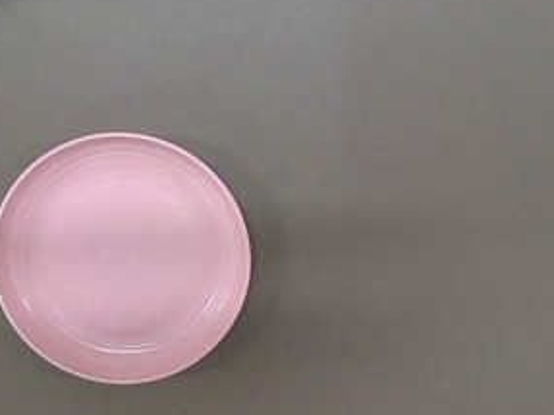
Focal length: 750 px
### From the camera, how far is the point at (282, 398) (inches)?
around 24 in

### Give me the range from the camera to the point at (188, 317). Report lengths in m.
around 0.59 m

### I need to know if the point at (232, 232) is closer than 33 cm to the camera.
no

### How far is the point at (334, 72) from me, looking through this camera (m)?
around 0.58 m

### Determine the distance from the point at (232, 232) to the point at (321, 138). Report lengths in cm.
around 10 cm

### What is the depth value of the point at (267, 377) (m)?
around 0.62 m

